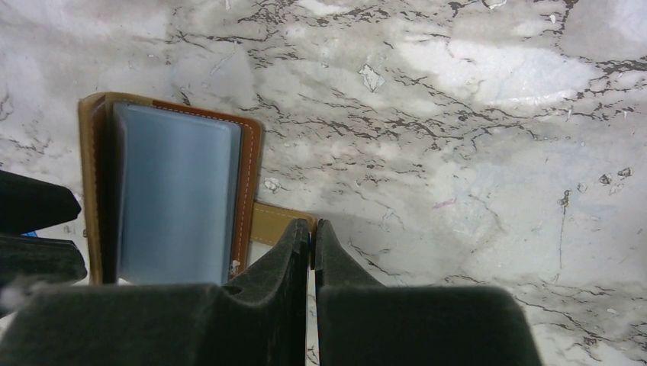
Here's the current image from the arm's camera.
Query: Where along the depth axis is the spot at (x=334, y=17), counting from the camera? Tell me briefly.
Result: 5.6 in.
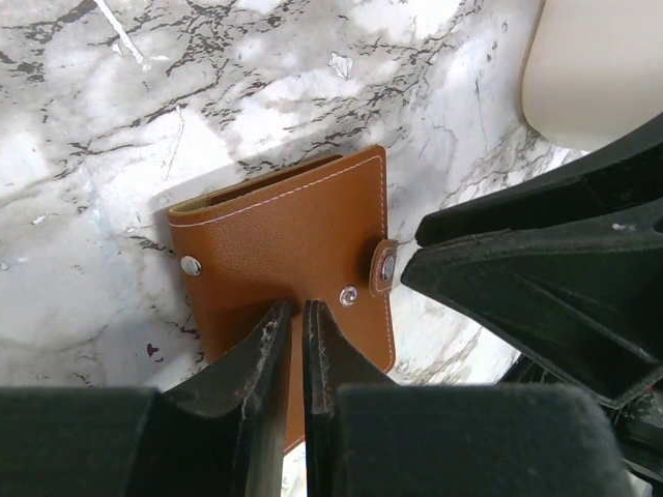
Query: Where along the depth axis is the spot at (x=555, y=64), counting from the camera? Tell me briefly.
Result: 9.5 in.
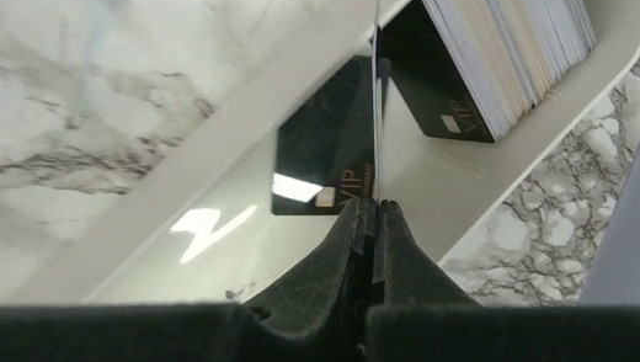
Query: Where along the depth axis is the spot at (x=99, y=43), counting from the camera? Tell me briefly.
Result: 9.3 in.
